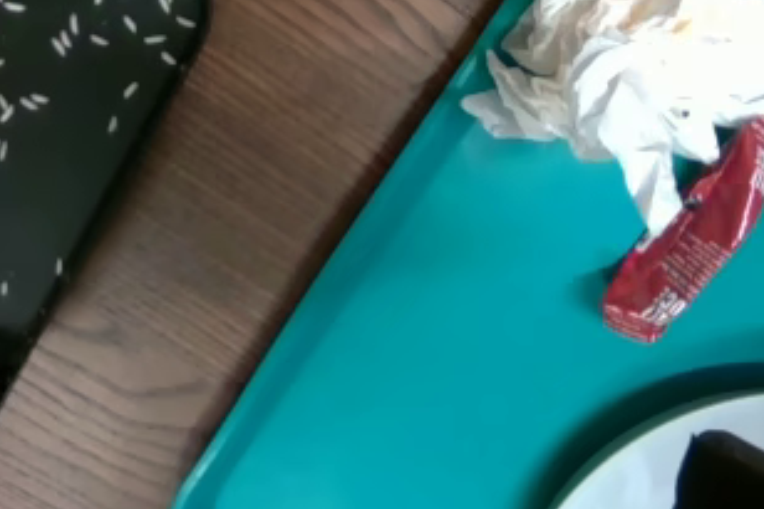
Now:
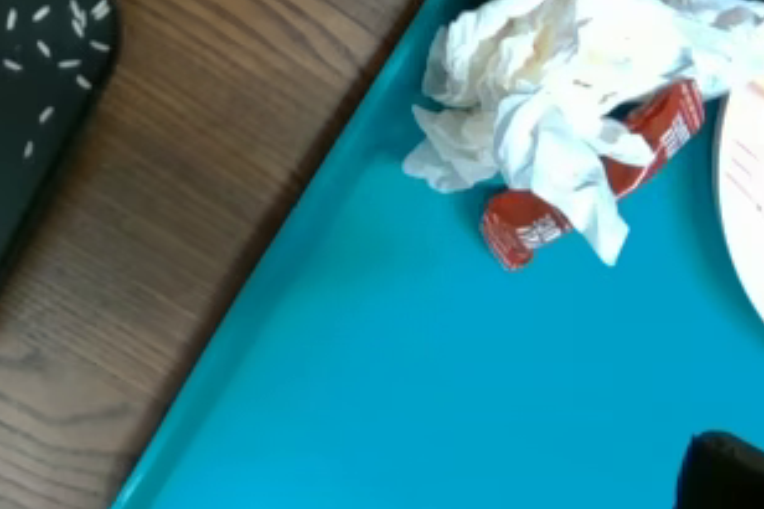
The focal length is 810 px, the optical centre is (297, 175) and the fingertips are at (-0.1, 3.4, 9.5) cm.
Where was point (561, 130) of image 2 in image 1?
[640, 92]
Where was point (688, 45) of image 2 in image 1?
out of view
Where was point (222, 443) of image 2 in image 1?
[295, 424]
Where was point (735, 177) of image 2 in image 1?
out of view
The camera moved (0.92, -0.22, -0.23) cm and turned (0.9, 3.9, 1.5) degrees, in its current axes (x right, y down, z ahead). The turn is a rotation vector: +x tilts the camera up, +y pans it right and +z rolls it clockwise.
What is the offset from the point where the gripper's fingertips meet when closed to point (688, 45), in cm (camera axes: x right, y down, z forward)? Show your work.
Same point in image 1: out of view, so can't triangulate
Depth ~ 22.4 cm
Right of the camera = (x - centre x) * depth / focal length = (688 - 297) * 22.4 / 810 = 10.8 cm
Down from the camera = (y - centre y) * depth / focal length = (45 - 175) * 22.4 / 810 = -3.6 cm
From the fingertips = (right, down, depth) - fingertips = (10.8, -3.6, 22.4) - (-0.1, 3.4, 9.5) = (10.9, -7.0, 12.9) cm
Between the fingers? no
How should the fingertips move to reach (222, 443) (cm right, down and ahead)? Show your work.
Same point in image 1: (295, 424)
Lens distortion: small
Without the rotation = (295, 424) rotated by (-0.9, -3.9, -1.5) degrees = (246, 439)
Shift in x = 246 - 222 = 24 px
Pixels from centre = 246 - 297 = -51 px
Depth = (focal length * move right - pixels from centre * move ahead) / shift = (810 * 0.92 - (-51) * (-0.23)) / 24 = (745.2 - 11.73) / 24 = 733.47 / 24 = 30.6 cm
Right of the camera = (x - centre x) * depth / focal length = (222 - 297) * 30.6 / 810 = -2.8 cm
Down from the camera = (y - centre y) * depth / focal length = (443 - 175) * 30.6 / 810 = 10.1 cm
From the fingertips = (right, down, depth) - fingertips = (-2.8, 10.1, 30.6) - (-0.1, 3.4, 9.5) = (-2.7, 6.7, 21.1) cm
Between the fingers? no
